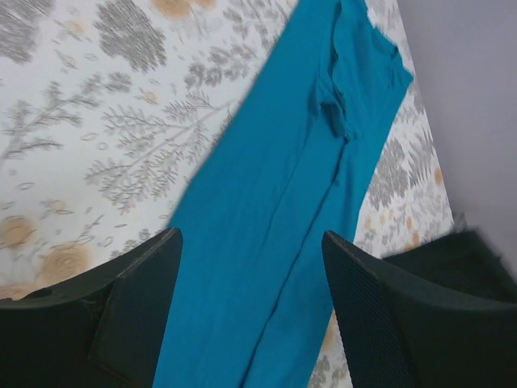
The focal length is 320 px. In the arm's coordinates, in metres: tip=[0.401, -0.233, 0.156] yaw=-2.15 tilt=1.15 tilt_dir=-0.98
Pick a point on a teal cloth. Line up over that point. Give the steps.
Teal cloth: at (286, 177)
Going straight down, the gripper lands at: (134, 234)
Gap right in the picture ≈ 0.168 m
Gap up in the picture ≈ 0.067 m
Picture right, in the arm's axes = (cos(yaw), sin(yaw)) = (cos(-2.15), sin(-2.15)) = (-0.547, -0.837)
Picture up, in the arm's axes = (-sin(yaw), cos(yaw)) = (0.837, -0.547)
Move = gap right × picture right + gap up × picture up = 0.168 × (-0.547, -0.837) + 0.067 × (0.837, -0.547) = (-0.036, -0.177) m
New position = tip + move = (0.401, -0.233) + (-0.036, -0.177) = (0.365, -0.410) m
Distance to move = √((-0.036)² + (-0.177)²) = 0.181 m
Lined up already (within 0.02 m)? 0.181 ≥ 0.02, so no
